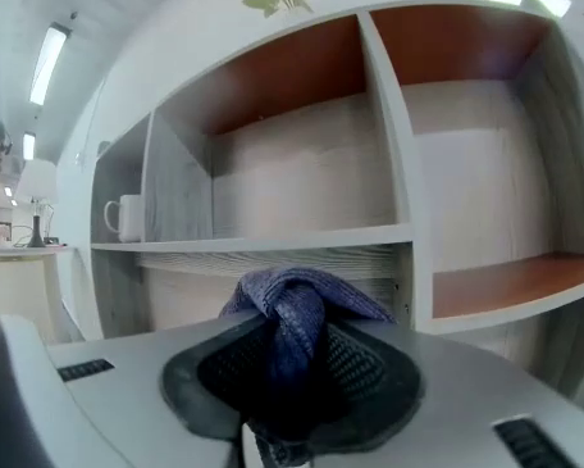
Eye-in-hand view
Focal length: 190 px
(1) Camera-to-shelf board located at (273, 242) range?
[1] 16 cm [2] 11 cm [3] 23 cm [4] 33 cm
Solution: [1]
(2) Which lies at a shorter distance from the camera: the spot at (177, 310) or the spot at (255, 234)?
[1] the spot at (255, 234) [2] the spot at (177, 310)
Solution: [1]
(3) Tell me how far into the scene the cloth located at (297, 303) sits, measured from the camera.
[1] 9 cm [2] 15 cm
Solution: [1]
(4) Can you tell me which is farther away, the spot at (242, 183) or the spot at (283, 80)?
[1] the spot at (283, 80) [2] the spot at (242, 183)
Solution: [2]
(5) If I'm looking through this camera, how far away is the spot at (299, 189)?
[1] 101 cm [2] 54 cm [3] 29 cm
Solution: [3]
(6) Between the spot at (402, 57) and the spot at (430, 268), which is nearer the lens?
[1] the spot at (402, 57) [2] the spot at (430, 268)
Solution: [2]
